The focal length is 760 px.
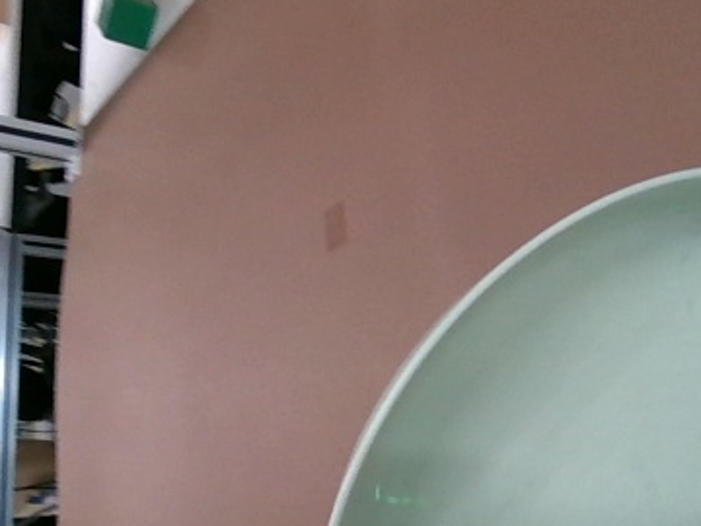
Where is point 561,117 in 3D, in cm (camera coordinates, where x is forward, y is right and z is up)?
(35.2, 9.7, 6.6)

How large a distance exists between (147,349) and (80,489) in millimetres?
272

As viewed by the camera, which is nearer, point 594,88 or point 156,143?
point 594,88

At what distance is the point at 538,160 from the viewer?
1.182 ft

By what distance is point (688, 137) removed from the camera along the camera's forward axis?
0.974 ft

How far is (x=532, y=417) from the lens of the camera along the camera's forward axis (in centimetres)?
15.7

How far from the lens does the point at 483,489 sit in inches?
6.18

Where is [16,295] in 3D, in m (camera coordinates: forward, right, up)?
(1.589, -0.696, -0.069)

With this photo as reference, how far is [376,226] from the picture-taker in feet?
1.516

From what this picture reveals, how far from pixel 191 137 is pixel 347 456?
378mm

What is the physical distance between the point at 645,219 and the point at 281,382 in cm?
41.1

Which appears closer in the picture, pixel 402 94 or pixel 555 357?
pixel 555 357

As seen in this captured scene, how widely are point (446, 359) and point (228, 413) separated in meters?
0.477

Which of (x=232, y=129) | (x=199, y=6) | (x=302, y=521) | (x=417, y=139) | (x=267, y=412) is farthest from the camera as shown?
(x=199, y=6)

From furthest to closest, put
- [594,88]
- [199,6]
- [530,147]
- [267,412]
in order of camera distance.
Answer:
[199,6] > [267,412] > [530,147] > [594,88]

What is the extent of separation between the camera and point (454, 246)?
0.401m

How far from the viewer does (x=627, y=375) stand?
159mm

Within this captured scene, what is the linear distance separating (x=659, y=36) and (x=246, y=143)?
0.371m

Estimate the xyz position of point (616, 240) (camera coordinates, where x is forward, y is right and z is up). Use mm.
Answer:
(150, 53, 4)

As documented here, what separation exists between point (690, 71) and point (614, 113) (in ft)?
0.118

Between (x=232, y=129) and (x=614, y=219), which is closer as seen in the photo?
(x=614, y=219)

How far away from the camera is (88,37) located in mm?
1065

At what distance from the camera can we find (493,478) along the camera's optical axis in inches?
6.19
